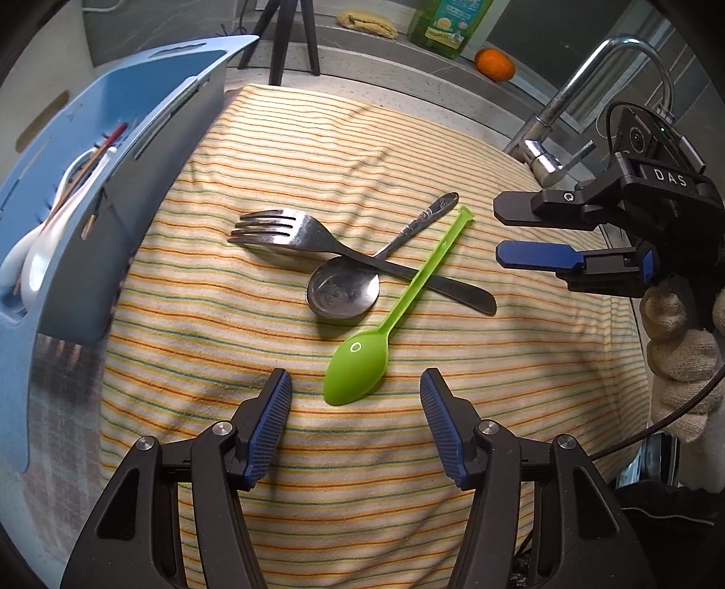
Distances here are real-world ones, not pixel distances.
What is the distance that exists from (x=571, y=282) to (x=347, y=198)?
17.3cm

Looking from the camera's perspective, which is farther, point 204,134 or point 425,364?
point 204,134

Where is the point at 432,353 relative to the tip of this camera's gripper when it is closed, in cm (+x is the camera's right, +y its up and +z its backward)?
(4.2, 0.6, -2.0)

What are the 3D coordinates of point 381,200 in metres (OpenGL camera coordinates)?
(0.017, 0.071, -0.187)

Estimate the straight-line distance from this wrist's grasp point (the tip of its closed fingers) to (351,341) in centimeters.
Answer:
1.6

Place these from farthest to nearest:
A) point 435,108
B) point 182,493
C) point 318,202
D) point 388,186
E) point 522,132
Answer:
1. point 435,108
2. point 522,132
3. point 388,186
4. point 318,202
5. point 182,493

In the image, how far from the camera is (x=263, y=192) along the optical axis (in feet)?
0.53

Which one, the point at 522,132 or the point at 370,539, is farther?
the point at 522,132

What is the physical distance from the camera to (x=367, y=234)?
0.558ft

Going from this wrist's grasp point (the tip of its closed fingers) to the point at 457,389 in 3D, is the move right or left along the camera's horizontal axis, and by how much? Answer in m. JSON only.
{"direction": "right", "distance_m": 0.056}

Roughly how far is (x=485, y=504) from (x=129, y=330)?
0.16 metres

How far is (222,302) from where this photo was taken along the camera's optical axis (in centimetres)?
12.7

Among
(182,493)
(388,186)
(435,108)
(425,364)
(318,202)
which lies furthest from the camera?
(435,108)

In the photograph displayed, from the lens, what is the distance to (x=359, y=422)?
122mm

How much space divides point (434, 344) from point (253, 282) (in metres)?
0.10

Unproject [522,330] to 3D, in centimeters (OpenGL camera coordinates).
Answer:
(11.8, -2.1, -17.5)

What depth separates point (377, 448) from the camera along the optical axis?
119 mm

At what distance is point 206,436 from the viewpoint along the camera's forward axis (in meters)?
0.07

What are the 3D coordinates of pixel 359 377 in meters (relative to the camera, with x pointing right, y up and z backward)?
(0.001, -0.035, -0.125)

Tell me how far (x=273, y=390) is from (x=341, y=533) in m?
0.08

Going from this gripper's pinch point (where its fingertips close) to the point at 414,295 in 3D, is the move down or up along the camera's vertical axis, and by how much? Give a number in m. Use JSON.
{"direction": "up", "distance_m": 0.038}

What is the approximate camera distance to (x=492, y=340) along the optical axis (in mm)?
165

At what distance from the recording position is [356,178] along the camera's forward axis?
189 mm

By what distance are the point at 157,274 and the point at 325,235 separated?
0.10 metres

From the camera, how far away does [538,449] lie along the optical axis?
0.07 metres

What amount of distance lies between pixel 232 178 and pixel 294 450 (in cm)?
16.6

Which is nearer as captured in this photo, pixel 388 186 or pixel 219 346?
pixel 219 346
